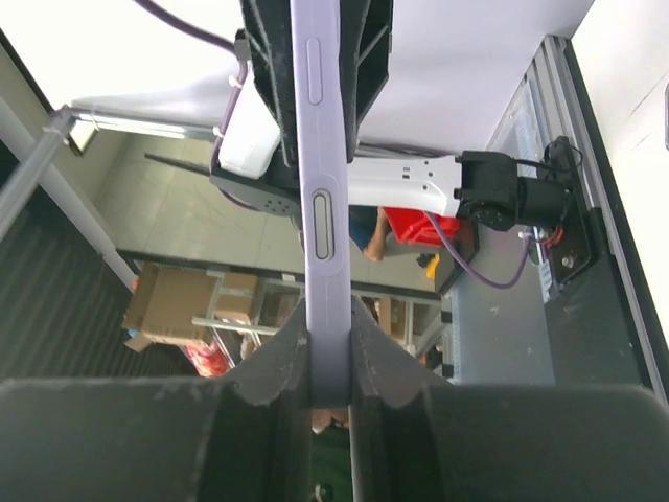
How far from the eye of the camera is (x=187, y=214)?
10.384 feet

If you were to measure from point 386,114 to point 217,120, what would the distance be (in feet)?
1.21

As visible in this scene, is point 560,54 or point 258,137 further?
point 560,54

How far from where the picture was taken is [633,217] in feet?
1.32

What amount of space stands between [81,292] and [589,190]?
3108 mm

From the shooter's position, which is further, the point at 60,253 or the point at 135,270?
the point at 135,270

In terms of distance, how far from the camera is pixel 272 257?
3019 mm

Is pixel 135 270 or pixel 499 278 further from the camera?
pixel 135 270

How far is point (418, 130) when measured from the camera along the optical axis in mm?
851

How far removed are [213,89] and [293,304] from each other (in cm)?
234.3

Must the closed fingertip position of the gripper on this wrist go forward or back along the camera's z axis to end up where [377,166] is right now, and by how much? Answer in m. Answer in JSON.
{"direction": "forward", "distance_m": 0.361}

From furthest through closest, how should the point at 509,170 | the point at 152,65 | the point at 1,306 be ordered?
the point at 1,306
the point at 152,65
the point at 509,170

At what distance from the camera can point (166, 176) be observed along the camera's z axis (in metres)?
3.32

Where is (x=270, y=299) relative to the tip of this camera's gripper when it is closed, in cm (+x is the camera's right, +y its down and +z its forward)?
(-48.8, 30.8, 291.0)

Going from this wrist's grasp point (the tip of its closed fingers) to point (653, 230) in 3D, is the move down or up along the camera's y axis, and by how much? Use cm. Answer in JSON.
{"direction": "up", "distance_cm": 4.1}

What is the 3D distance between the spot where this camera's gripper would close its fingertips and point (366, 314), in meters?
0.03

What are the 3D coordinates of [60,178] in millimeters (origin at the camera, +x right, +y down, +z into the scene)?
(-1569, -443, 2300)

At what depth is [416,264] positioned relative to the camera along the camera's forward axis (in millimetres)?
3035

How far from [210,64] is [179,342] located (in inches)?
96.10

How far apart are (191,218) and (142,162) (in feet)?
2.37

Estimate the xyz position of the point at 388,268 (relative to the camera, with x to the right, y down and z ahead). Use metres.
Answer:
(0.390, 0.089, 3.017)

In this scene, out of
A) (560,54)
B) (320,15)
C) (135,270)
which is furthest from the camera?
(135,270)

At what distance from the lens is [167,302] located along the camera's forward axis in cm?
288.7

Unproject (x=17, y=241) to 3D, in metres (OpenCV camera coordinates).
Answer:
(-1.768, -0.084, 2.242)

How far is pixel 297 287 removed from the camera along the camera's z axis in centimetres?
300.5

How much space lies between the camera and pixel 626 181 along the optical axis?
42.1 centimetres

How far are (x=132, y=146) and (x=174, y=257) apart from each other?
1157 mm
